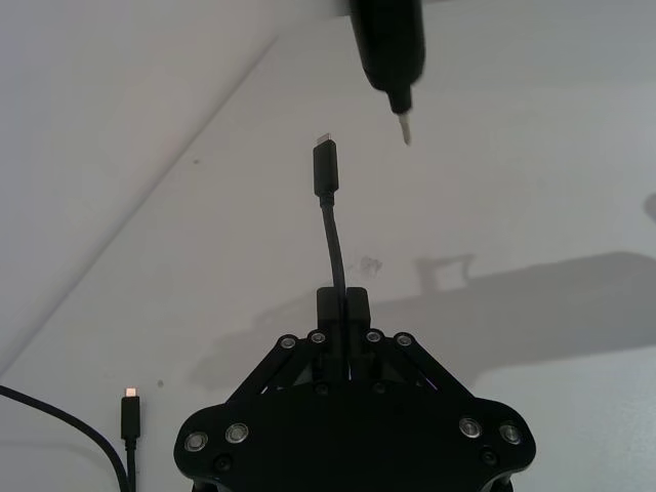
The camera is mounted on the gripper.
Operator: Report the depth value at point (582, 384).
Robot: 0.224 m
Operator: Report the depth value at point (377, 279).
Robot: 0.304 m
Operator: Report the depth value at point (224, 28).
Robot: 0.571 m
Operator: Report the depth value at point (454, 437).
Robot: 0.101 m
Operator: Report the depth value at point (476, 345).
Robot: 0.254 m
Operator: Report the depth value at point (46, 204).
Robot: 0.394 m
